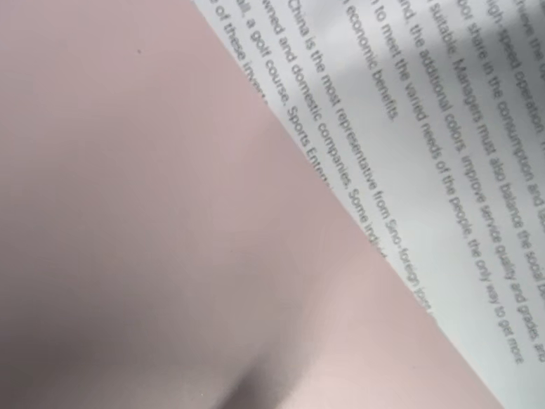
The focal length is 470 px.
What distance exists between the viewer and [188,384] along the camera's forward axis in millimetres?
108

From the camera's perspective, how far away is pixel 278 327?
0.395 feet

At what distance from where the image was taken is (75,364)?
0.313 feet

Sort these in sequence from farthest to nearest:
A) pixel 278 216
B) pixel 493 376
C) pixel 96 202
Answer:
pixel 493 376 → pixel 278 216 → pixel 96 202

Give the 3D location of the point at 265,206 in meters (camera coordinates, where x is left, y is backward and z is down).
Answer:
(0.002, -0.121, 0.001)

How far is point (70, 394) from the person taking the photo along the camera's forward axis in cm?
9.4

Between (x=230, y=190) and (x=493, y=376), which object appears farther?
(x=493, y=376)

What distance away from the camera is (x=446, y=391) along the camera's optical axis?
0.147m

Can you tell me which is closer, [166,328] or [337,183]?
[166,328]

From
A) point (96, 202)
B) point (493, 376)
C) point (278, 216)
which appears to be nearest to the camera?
point (96, 202)

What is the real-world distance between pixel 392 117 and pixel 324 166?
0.084 feet

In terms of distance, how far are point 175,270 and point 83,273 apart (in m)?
0.020

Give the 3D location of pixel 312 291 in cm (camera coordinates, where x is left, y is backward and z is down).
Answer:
(-1.0, -12.6, 2.2)

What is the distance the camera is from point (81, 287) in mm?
97

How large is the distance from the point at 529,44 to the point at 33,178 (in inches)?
5.49

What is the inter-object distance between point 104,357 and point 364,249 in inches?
2.92

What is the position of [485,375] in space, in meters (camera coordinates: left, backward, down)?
(-0.068, -0.156, 0.052)

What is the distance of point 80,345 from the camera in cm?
9.6

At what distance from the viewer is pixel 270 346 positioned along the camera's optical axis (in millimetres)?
119

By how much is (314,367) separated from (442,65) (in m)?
0.088

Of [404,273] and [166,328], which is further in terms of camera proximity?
[404,273]

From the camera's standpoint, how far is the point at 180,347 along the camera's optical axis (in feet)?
0.352

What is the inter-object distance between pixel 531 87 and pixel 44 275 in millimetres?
141
